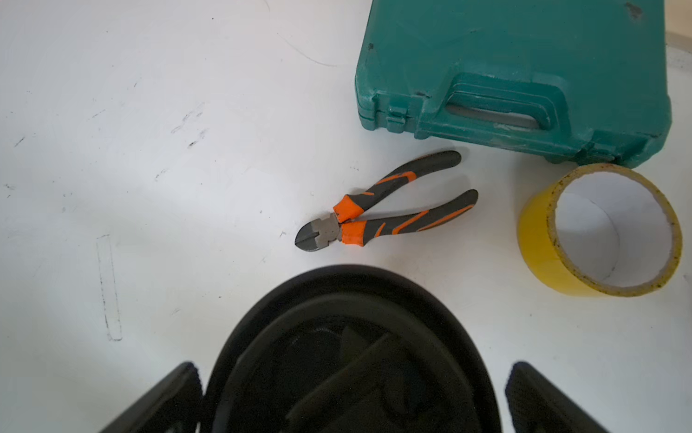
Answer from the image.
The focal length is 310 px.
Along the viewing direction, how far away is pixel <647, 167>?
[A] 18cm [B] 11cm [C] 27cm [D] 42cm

[C]

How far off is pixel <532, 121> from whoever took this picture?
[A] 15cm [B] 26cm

[B]

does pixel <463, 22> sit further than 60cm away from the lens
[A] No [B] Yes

[A]

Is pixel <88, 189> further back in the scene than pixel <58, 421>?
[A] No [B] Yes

[B]

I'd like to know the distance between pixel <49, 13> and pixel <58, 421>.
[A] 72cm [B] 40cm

[B]

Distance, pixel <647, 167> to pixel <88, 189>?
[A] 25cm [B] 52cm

[B]

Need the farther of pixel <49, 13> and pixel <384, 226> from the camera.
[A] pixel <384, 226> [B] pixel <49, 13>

[B]

